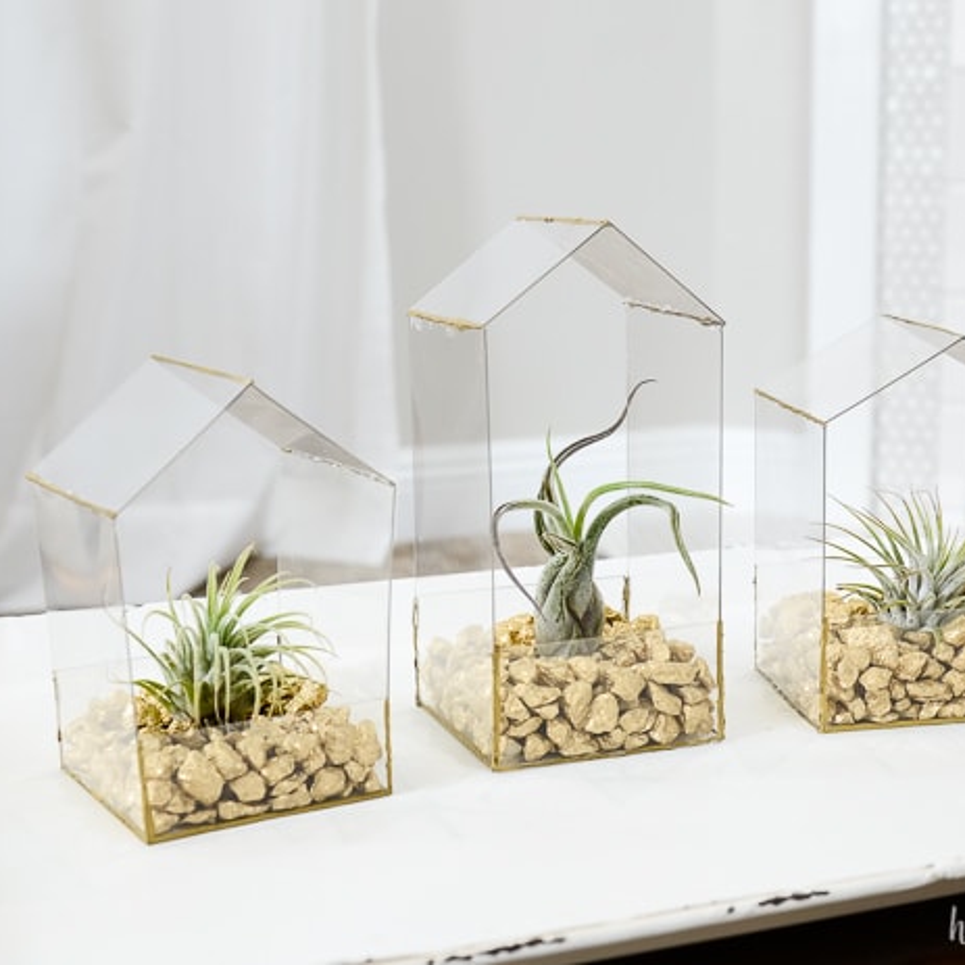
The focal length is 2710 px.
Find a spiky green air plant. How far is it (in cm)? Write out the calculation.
Pixel: (582, 542)
Edge pixels: (538, 649), (651, 380)
Span in the image = sqrt((651 - 538)**2 + (649 - 380)**2) = 292 px
Actual span ~ 11.8 cm
Depth = focal length * actual span / span in the image = 2710 * 11.8 / 292 = 109.5 cm
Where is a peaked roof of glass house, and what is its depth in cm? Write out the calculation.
Pixel: (165, 432)
Edge pixels: (28, 474), (357, 457)
Span in the image = sqrt((357 - 28)**2 + (474 - 457)**2) = 329 px
Actual span ~ 12.8 cm
Depth = focal length * actual span / span in the image = 2710 * 12.8 / 329 = 105.4 cm
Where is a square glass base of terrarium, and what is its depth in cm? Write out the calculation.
Pixel: (224, 765)
Edge pixels: (65, 770), (386, 757)
Span in the image = sqrt((386 - 65)**2 + (770 - 757)**2) = 321 px
Actual span ~ 12.2 cm
Depth = focal length * actual span / span in the image = 2710 * 12.2 / 321 = 103.0 cm
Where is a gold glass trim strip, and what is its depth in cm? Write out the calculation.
Pixel: (203, 369)
Edge pixels: (153, 355), (251, 382)
Span in the image = sqrt((251 - 153)**2 + (382 - 355)**2) = 102 px
Actual span ~ 3.9 cm
Depth = focal length * actual span / span in the image = 2710 * 3.9 / 102 = 103.6 cm
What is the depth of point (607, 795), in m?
1.043
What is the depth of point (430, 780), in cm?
106.5
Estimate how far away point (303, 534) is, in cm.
111.4
